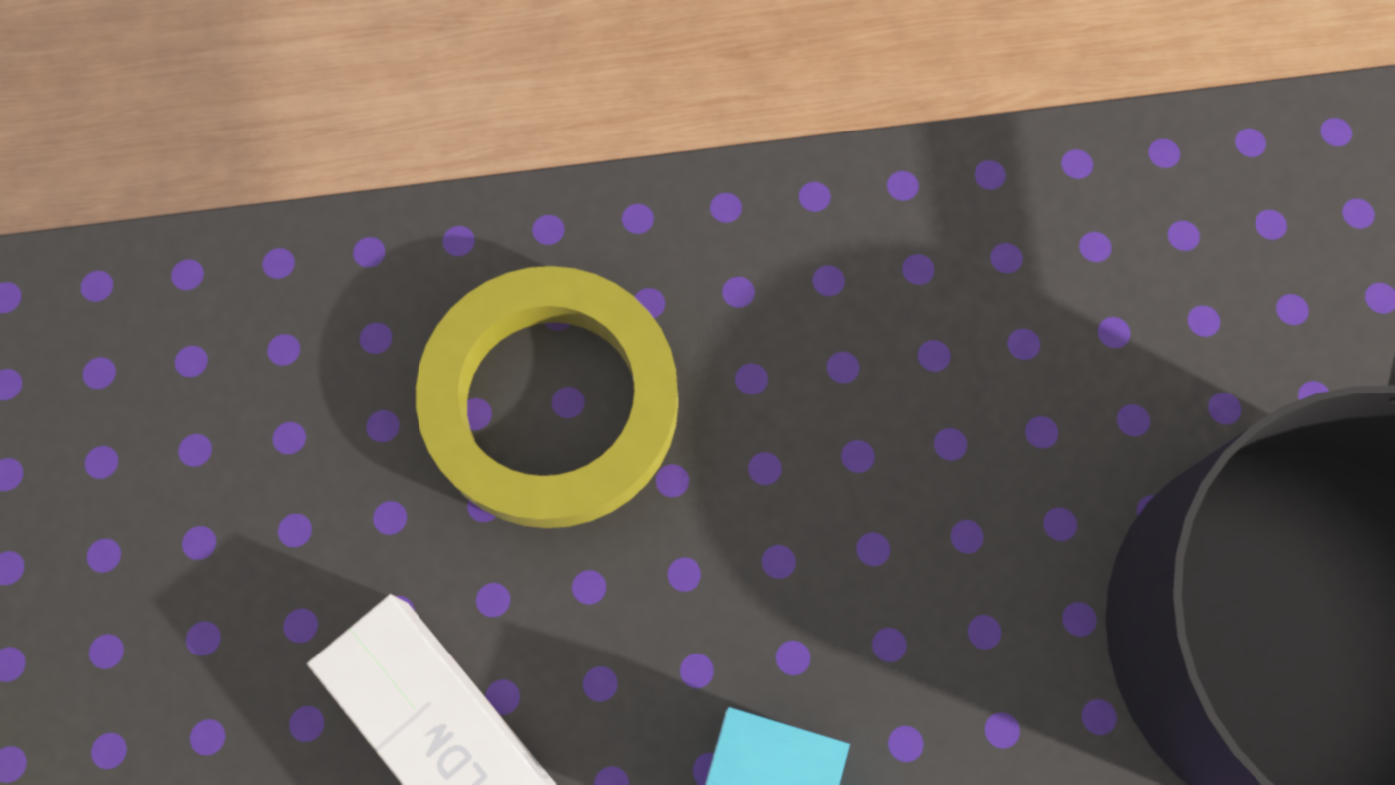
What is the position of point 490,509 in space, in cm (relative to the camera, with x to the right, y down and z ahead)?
(-8.8, 5.0, 59.0)

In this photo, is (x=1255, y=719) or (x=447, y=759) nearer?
(x=447, y=759)

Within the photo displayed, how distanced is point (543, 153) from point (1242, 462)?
1107 millimetres

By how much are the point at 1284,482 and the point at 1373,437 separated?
44mm

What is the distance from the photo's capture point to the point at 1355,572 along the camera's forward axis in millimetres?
598

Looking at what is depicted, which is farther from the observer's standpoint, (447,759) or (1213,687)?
(1213,687)

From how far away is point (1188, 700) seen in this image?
20.00 inches

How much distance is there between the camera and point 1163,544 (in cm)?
53.1

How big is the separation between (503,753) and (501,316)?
0.609 ft

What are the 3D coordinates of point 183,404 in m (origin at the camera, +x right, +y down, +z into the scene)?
(-0.230, 0.006, 0.620)

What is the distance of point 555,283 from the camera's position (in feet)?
2.000

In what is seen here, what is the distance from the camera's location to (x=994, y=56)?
162.3cm

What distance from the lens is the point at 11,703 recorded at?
23.12 inches

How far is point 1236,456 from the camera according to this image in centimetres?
61.1

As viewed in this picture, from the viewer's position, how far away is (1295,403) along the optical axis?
1.717ft

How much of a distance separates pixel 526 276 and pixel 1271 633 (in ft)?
1.167

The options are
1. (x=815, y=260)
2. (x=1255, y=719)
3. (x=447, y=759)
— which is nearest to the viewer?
(x=447, y=759)

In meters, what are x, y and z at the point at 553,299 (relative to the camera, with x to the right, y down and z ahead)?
(-0.063, -0.041, 0.608)

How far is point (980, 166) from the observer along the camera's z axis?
650 millimetres

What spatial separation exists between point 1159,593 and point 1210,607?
0.284 ft

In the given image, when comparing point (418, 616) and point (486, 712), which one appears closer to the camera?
point (486, 712)

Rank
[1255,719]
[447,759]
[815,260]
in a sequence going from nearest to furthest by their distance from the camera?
[447,759] → [1255,719] → [815,260]

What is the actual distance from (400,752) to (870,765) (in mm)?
193
